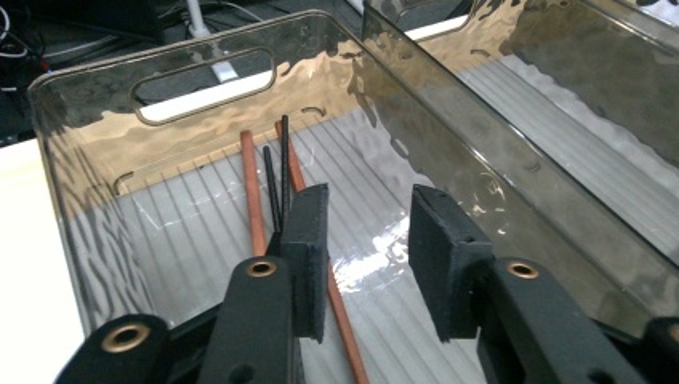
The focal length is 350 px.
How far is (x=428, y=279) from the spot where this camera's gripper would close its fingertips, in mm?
31

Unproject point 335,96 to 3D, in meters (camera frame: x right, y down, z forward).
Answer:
(-0.003, -0.067, 0.244)

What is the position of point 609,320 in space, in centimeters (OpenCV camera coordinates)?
(10.0, 4.8, 12.7)

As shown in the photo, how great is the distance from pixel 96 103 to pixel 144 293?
0.101 m

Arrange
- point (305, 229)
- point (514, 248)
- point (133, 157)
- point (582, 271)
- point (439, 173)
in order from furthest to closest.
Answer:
1. point (133, 157)
2. point (439, 173)
3. point (514, 248)
4. point (582, 271)
5. point (305, 229)

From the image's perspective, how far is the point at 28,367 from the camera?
0.160m

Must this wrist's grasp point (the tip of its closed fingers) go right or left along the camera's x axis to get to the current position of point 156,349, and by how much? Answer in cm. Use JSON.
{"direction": "left", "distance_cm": 3.8}

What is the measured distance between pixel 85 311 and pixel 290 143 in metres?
0.158

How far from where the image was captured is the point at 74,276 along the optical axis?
10.8cm

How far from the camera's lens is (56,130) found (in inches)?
6.13

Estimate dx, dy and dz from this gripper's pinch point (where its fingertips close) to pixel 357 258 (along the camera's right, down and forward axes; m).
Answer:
(0.001, 0.031, 0.085)

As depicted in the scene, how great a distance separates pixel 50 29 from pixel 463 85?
1.693m

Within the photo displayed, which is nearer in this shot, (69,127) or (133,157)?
(69,127)

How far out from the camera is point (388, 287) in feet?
0.625

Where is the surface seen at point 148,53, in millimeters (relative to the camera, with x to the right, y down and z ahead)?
(-96, -69, 172)

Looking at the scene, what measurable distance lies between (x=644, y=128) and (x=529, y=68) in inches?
4.03

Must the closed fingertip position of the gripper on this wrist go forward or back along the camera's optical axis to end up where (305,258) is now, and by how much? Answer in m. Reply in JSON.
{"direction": "back", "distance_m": 0.037}

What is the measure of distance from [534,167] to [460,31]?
0.601 feet

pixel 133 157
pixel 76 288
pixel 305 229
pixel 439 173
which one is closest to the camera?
pixel 305 229

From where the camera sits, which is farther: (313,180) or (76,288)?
(313,180)

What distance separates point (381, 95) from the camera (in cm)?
19.7

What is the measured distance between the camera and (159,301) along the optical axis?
17.9cm

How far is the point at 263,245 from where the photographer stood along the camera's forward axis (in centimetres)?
19.5

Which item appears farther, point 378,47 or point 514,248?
point 378,47

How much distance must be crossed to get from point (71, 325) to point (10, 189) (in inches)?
4.35

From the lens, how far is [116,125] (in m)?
0.191

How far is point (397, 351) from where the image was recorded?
173 millimetres
